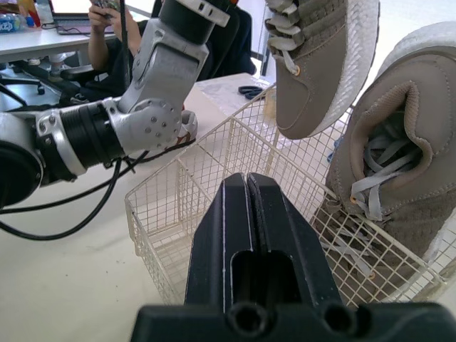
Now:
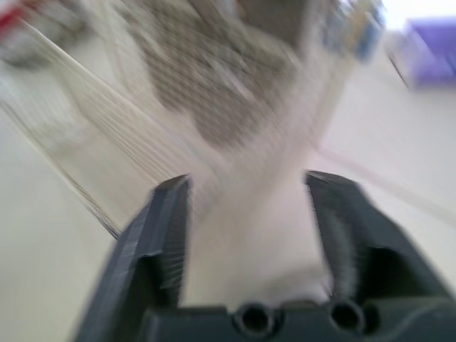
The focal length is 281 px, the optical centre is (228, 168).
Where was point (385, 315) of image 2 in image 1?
on the gripper
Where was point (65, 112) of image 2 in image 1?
[167, 222]
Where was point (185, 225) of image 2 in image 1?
on the gripper
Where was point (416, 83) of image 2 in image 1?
out of view
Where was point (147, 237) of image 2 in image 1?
on the gripper
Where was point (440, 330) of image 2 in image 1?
on the gripper
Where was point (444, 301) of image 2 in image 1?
on the gripper
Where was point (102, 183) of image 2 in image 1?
hidden
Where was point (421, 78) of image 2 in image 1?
out of view
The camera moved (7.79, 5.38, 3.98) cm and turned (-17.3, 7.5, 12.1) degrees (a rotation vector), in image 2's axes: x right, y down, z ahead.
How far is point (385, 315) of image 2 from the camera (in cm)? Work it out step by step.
Match in image 1: it moves with the camera, so can't triangulate
Depth ~ 5.6 cm
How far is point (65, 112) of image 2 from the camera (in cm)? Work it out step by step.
Match in image 1: (167, 222)
Lens distortion: small
Corrected for the turn = (167, 222) rotated by (17.3, -7.5, -12.1) degrees = (133, 153)
Shift in x = 133 - 65 = 68 px
Pixels from centre = 133 - 228 = -95 px
Depth = (focal length * move right - pixels from centre * move ahead) / shift = (281 * 7.79 - (-95) * 3.98) / 68 = (2188.99 - (-378.1)) / 68 = 2567.09 / 68 = 37.8 cm
